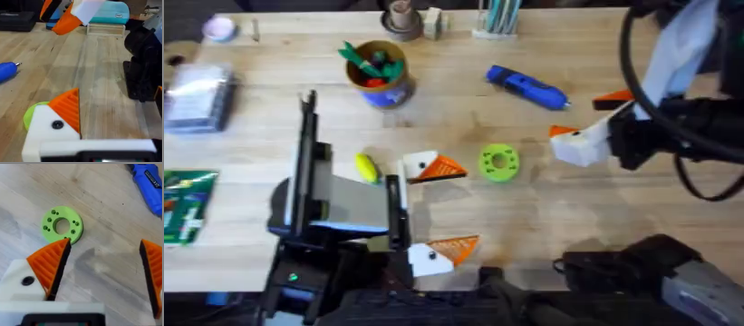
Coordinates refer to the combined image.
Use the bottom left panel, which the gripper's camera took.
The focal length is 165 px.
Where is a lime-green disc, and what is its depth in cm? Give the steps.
Location: (61, 226)
Edges: (41, 223), (83, 226)
Apparent size = √((83 − 41)² + (226 − 223)²) = 42 px
Physical size ≈ 9.0 cm
Distance = focal length × physical size ÷ apparent size = 165 × 9.0 ÷ 42 = 35.4 cm
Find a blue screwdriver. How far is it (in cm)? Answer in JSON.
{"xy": [151, 184], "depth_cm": 34.3}
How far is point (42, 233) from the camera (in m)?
0.357
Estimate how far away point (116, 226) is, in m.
0.378
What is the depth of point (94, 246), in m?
0.374
